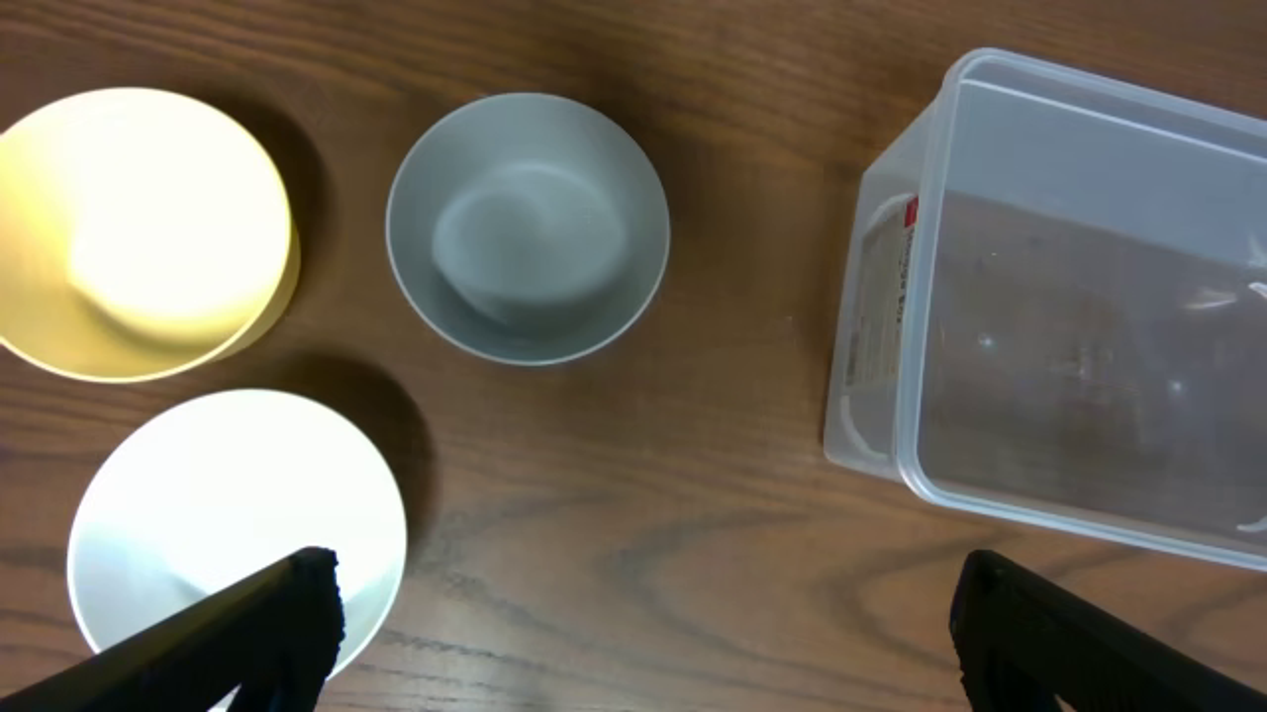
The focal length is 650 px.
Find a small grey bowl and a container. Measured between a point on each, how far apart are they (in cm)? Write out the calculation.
Small grey bowl: pixel (525, 204), depth ~ 32.0 cm
Container: pixel (1050, 382), depth ~ 35.2 cm
Gap across the image ~ 29.7 cm
Depth gap = 35.2 - 32.0 = 3.2 cm
Total distance = sqrt(gap across the image**2 + depth gap**2) = sqrt(29.7**2 + 3.2**2) = 29.9 cm
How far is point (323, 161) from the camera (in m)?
0.310
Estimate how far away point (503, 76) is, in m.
0.328
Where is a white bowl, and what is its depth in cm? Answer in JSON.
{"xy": [248, 477], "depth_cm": 28.5}
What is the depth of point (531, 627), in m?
0.298
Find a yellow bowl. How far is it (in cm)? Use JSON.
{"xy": [147, 228], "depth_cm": 29.3}
